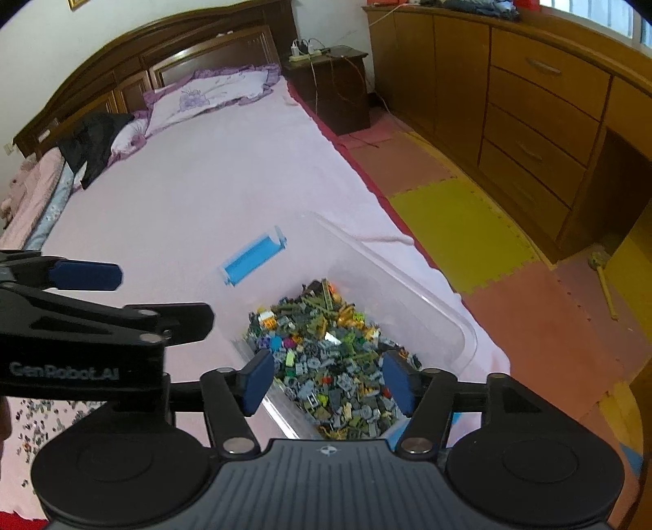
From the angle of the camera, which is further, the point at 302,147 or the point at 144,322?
the point at 302,147

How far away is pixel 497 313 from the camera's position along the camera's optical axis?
925mm

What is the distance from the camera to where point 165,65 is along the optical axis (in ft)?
4.144

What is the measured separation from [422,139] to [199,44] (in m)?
1.479

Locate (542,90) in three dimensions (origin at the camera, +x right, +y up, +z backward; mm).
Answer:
(686, 627, -650)

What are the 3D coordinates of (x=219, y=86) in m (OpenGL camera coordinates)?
(-0.609, 1.079, -1.320)

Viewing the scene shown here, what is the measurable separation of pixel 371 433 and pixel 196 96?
68.39 inches

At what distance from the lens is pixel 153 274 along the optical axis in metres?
0.575

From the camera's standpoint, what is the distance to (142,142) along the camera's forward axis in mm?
1194

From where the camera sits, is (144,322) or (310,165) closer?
(144,322)

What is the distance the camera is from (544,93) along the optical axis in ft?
2.121

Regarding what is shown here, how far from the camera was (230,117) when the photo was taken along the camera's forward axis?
1112 mm

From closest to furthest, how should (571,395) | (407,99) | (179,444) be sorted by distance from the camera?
(179,444)
(571,395)
(407,99)

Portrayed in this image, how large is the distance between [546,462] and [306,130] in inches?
39.69

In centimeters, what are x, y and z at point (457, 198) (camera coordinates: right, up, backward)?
(58.0, 39.1, -127.3)

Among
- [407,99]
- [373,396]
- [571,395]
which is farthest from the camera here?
[407,99]

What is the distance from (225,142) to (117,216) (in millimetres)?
450

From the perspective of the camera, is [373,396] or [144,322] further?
[373,396]

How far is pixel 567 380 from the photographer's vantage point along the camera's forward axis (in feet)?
2.389

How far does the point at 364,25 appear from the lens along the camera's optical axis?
1481mm

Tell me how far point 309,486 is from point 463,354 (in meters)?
0.235

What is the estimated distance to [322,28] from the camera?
1450mm

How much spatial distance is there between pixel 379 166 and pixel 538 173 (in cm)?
83.0
